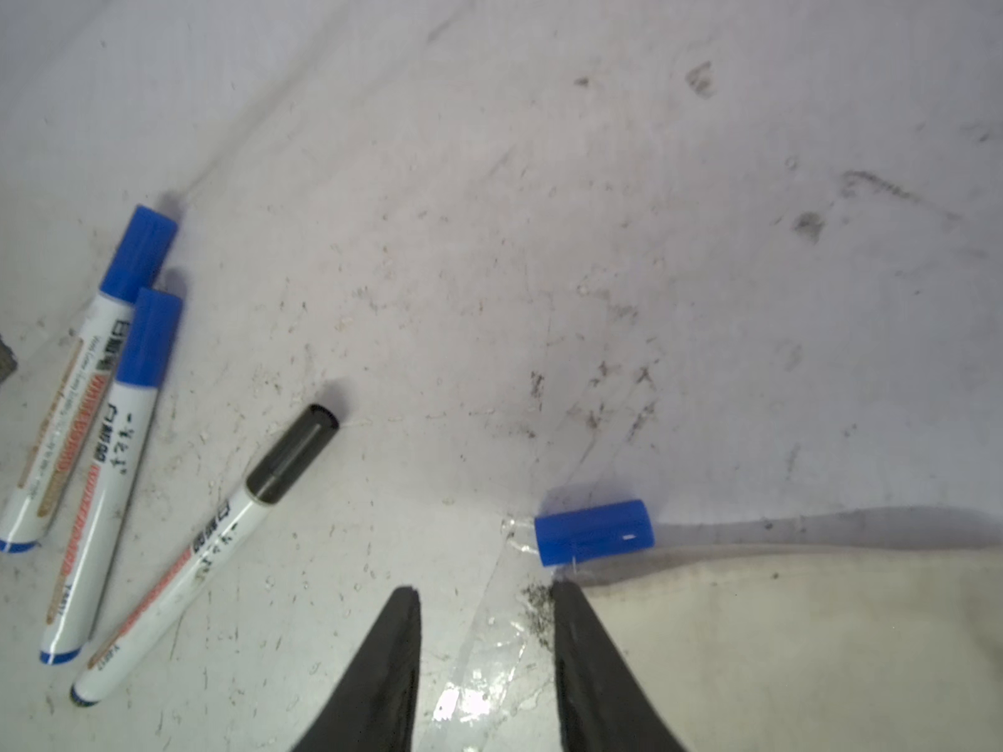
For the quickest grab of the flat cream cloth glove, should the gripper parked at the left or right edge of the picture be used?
right
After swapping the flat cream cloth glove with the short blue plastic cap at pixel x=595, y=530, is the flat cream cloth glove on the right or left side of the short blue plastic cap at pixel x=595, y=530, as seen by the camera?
left
